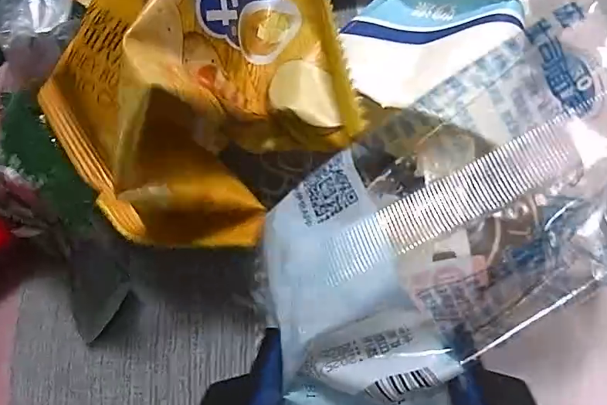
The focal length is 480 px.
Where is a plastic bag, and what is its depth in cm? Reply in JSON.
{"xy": [494, 201], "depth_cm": 9.7}
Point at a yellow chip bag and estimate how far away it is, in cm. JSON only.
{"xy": [207, 40], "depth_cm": 11.4}
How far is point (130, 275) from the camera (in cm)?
16.3
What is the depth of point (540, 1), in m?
0.166
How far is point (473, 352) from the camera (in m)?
0.101
